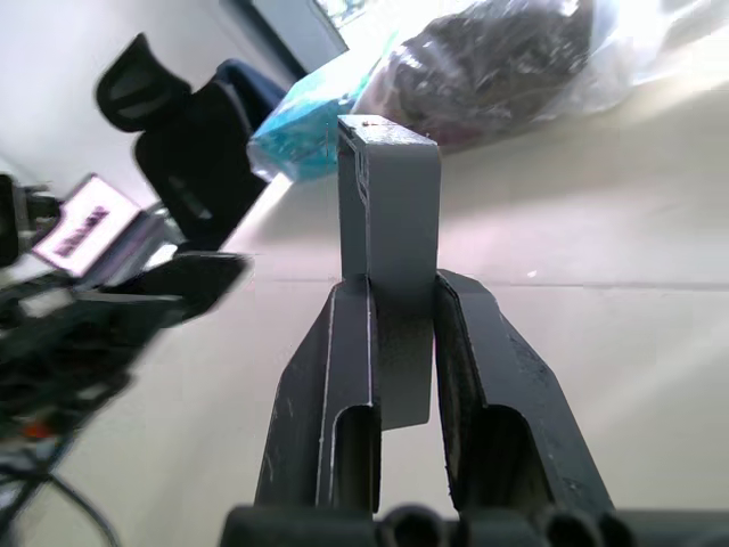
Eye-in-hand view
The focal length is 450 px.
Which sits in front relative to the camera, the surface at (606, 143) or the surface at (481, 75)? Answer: The surface at (606, 143), by the look of it.
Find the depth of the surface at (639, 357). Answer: Close to 21.5 cm.
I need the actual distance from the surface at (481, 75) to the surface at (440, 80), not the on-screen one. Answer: Roughly 3.8 cm in a straight line.
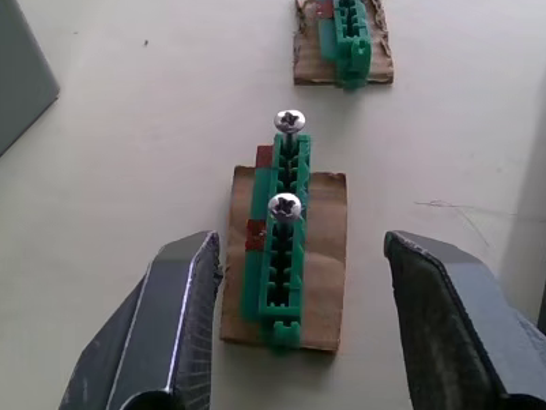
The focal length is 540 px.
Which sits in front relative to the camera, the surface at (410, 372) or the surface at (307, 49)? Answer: The surface at (410, 372), by the look of it.
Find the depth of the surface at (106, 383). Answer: Close to 6.1 cm.
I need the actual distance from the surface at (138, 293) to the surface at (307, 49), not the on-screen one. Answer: Roughly 9.8 cm in a straight line.
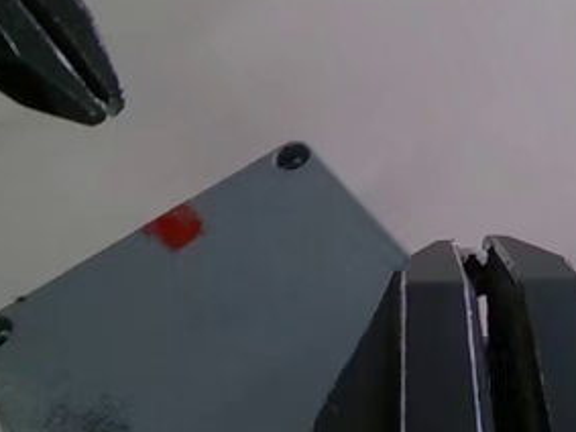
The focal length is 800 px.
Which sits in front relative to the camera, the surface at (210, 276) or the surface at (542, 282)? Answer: The surface at (542, 282), by the look of it.
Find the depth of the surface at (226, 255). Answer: Close to 15.1 cm.
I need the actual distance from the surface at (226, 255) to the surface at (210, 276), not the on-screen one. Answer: Roughly 0.5 cm in a straight line.
